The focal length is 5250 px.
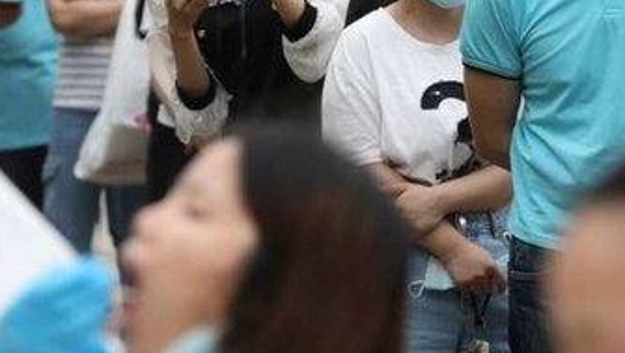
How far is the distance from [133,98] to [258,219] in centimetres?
1023

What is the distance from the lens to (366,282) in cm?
606

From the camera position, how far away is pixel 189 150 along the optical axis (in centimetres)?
1443

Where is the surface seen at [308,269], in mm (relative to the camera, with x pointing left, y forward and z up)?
(4, 6005, -107)

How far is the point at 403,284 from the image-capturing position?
6.17 meters

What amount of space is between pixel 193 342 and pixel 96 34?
11676 mm

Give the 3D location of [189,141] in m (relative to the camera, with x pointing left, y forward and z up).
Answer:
(0.33, 14.02, 0.09)

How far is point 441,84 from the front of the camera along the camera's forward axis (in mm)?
12295

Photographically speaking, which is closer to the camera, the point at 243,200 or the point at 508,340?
the point at 243,200

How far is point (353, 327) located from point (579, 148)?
17.7 ft

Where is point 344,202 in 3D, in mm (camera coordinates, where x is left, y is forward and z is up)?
(-37, 6083, -30)

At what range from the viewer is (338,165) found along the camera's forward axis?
6.18 metres

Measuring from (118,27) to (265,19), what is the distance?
11.5 feet

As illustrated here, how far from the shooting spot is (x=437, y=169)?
12205 mm

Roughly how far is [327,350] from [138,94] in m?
10.2

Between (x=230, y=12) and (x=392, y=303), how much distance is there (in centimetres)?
751

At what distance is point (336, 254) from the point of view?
238 inches

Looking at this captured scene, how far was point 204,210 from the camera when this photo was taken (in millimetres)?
6041

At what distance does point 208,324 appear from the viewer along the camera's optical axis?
593 centimetres
